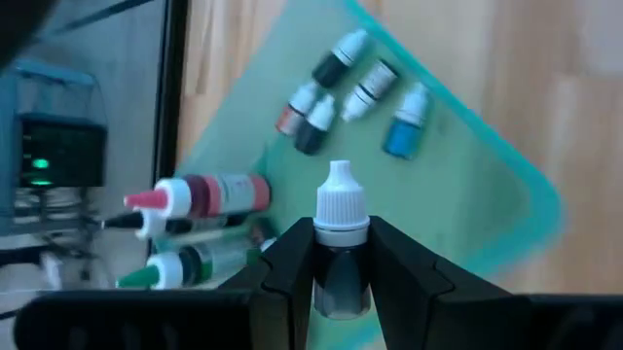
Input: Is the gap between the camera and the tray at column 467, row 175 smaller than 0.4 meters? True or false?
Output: true
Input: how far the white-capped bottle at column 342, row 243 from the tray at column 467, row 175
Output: 0.138 meters or so.
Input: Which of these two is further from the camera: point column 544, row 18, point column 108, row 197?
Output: Point column 108, row 197 is further away.
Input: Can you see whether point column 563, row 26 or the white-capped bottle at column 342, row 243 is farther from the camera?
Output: Point column 563, row 26 is more distant.
